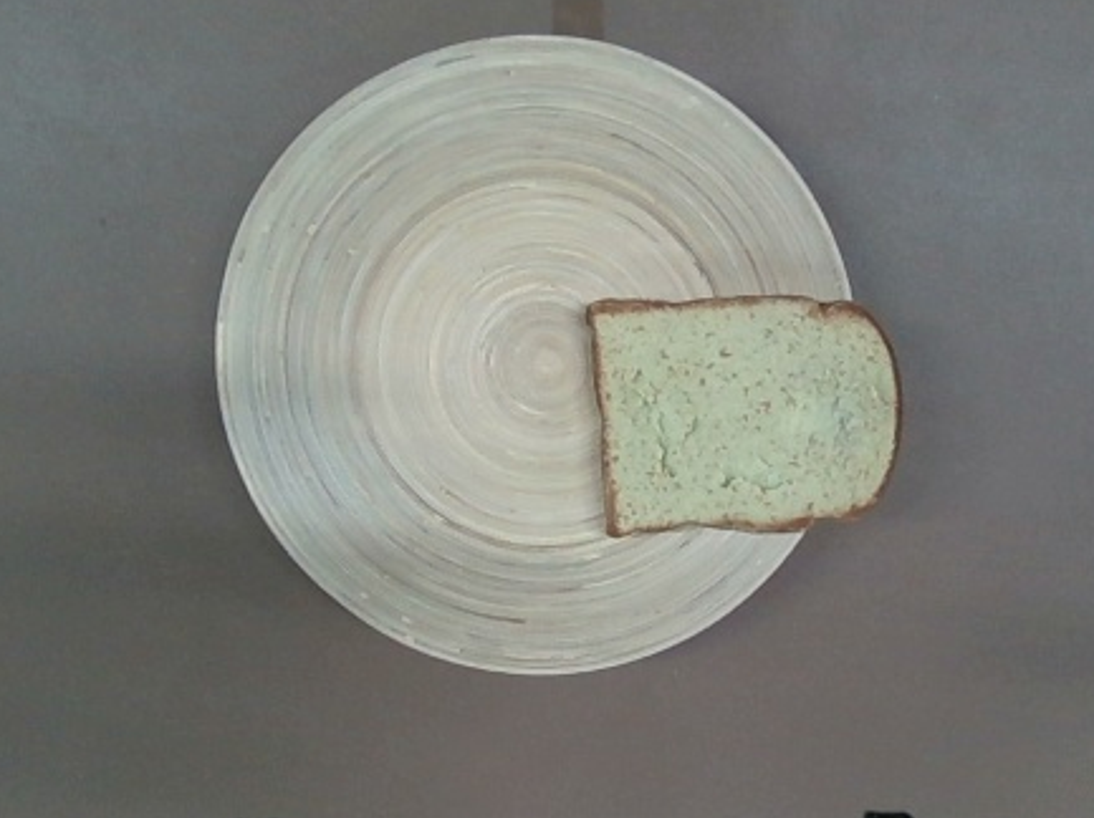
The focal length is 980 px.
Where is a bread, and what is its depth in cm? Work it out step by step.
Location: (751, 410)
Opposite edges: (603, 418), (901, 408)
Apparent size = √((901 − 603)² + (418 − 408)²) = 298 px
Actual size ≈ 13.9 cm
Depth = focal length × actual size / apparent size = 980 × 13.9 / 298 = 45.7 cm
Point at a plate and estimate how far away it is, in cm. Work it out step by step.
Location: (506, 183)
Opposite edges: (458, 663), (587, 42)
Apparent size = √((587 − 458)² + (663 − 42)²) = 634 px
Actual size ≈ 29.9 cm
Depth = focal length × actual size / apparent size = 980 × 29.9 / 634 = 46.2 cm
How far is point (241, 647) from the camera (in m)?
0.53
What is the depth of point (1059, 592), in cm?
52.8
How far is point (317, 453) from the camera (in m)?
0.48
